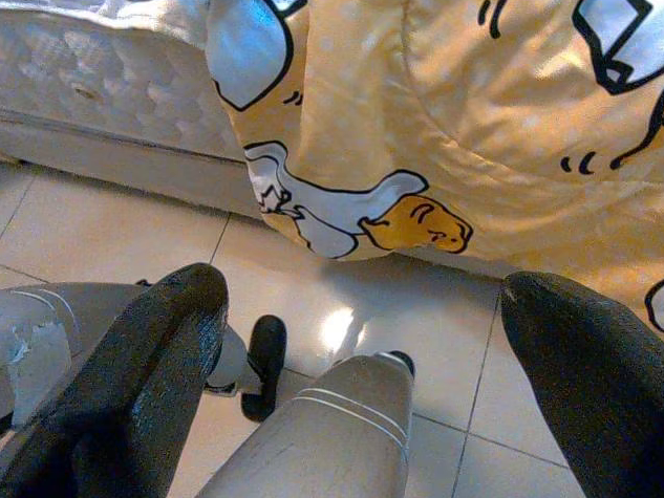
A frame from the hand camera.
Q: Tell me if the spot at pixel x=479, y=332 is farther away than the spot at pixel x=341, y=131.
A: Yes.
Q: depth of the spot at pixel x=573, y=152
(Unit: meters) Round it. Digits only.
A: 0.31
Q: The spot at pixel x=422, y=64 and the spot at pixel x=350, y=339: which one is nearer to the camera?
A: spot at pixel x=422, y=64
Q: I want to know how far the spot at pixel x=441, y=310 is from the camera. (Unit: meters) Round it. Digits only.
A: 0.71
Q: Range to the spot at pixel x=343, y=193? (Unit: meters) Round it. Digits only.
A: 0.44
